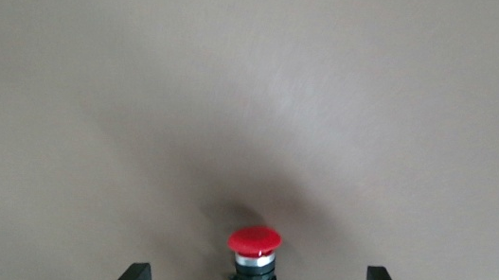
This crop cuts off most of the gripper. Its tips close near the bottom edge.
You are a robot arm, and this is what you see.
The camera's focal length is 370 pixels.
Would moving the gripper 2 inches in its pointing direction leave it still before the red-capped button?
yes
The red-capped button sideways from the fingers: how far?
left by 0.4 inches
